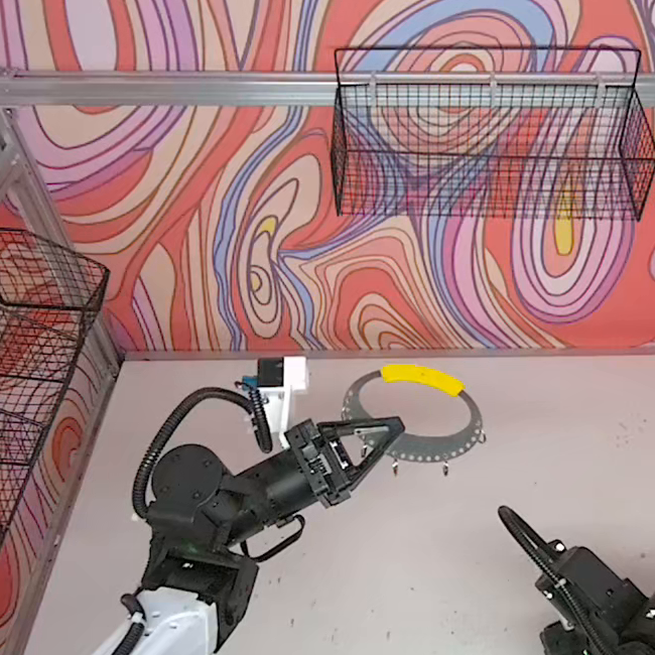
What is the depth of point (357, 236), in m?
1.12
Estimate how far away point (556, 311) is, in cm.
122.4
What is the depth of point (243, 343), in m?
1.27
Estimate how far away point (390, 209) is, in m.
1.09
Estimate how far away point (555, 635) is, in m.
0.79
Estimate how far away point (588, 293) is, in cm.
120.4
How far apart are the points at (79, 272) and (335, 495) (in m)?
0.46
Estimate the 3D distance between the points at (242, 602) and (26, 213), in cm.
72.0
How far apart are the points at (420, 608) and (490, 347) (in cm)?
51.5
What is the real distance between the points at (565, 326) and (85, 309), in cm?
73.9
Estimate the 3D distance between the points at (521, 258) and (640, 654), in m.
0.70
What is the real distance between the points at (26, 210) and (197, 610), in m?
0.74
